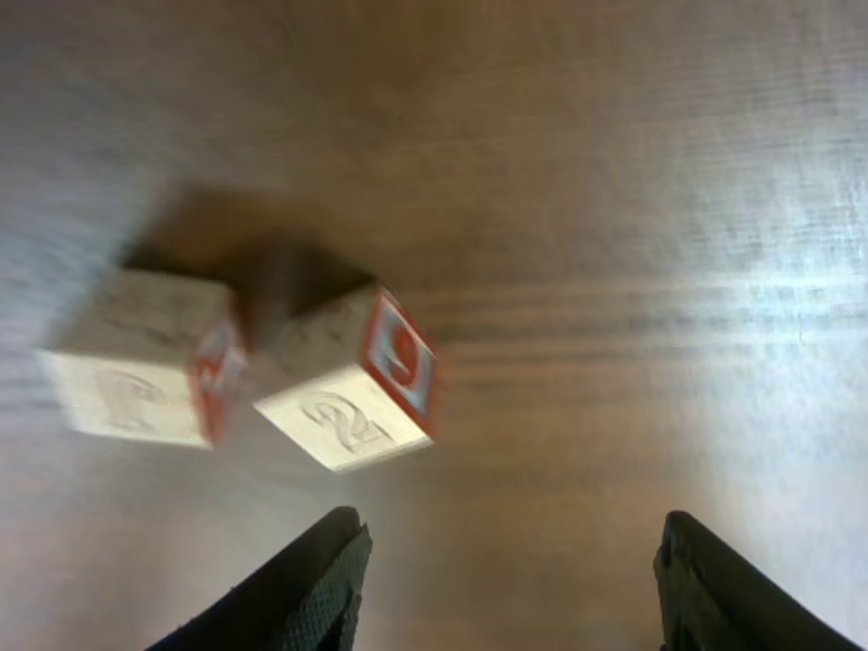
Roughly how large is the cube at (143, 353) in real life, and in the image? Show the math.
True size: about 4.4 cm
Endpoints: (132, 439), (155, 274)
Size in the image = sqrt((155 - 132)^2 + (439 - 274)^2) = 167 px
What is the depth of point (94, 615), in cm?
28.4
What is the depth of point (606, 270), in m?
0.145
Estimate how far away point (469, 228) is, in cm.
13.8
